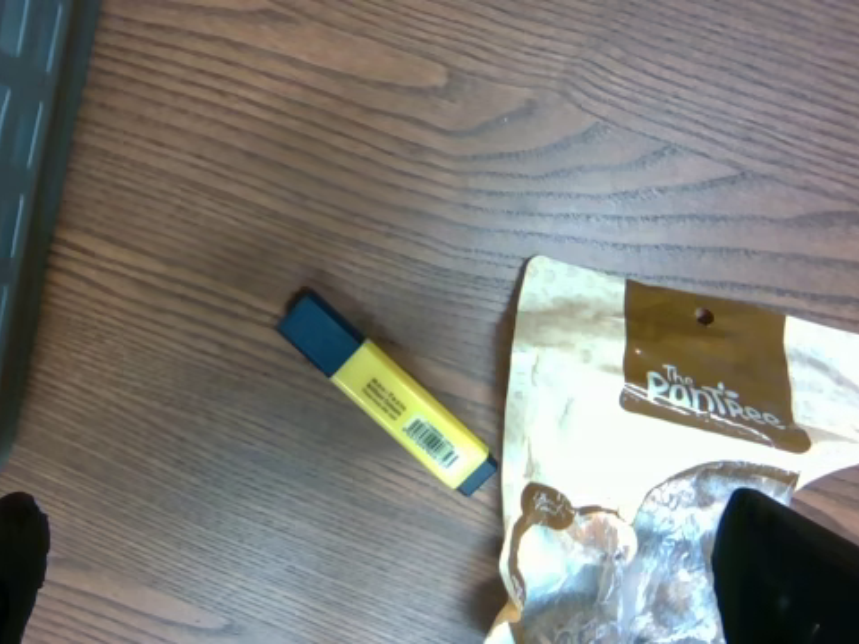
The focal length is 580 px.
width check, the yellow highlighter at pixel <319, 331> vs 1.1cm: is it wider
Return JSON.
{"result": true}
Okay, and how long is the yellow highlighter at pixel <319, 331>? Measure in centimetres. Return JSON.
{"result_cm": 11.4}
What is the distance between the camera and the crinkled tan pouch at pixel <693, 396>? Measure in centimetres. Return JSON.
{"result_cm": 22.5}
